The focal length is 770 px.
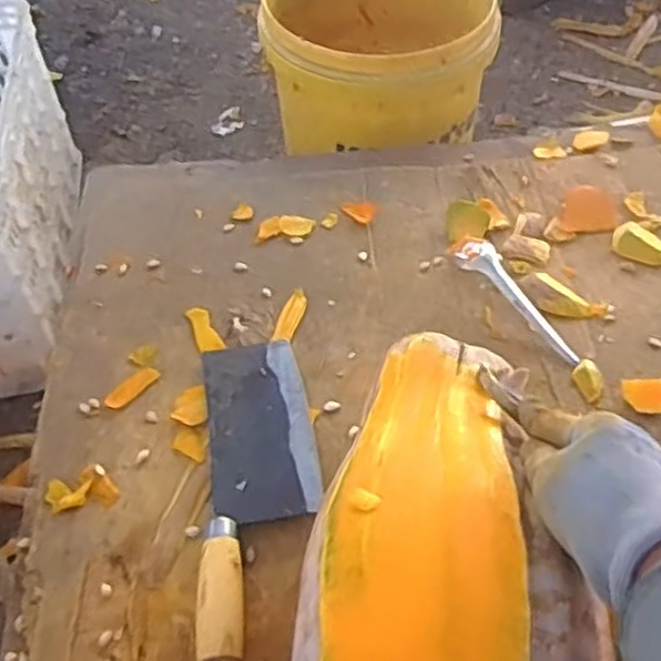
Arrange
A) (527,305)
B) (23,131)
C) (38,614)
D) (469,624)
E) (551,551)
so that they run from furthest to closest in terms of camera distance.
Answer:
(23,131), (527,305), (38,614), (551,551), (469,624)

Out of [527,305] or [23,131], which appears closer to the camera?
[527,305]

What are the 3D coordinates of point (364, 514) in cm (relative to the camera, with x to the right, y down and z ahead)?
(1.9, 10.2, 44.0)

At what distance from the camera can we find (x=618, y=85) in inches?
57.03

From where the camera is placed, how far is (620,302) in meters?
0.714

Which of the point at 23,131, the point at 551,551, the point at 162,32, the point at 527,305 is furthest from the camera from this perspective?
the point at 162,32

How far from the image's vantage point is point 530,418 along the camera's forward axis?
48.4 centimetres

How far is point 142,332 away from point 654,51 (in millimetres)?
1283

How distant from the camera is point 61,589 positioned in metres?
0.582

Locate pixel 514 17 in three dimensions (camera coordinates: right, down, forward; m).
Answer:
(0.397, -0.678, 1.592)

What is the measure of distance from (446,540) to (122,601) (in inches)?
10.82

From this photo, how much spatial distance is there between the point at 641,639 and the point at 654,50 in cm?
144.9

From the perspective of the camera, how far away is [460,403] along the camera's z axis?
1.672ft

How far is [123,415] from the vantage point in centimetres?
66.4

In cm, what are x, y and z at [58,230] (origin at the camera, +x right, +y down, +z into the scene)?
(-41.4, -15.4, 117.6)

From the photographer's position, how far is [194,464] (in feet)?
2.065

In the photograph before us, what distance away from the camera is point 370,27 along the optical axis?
1.156m

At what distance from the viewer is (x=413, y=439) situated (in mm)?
481

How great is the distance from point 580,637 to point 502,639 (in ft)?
0.168

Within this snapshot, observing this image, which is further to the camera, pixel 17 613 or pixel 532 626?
pixel 17 613

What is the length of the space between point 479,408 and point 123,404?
320mm

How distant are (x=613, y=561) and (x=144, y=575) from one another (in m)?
0.350

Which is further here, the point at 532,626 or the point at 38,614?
the point at 38,614
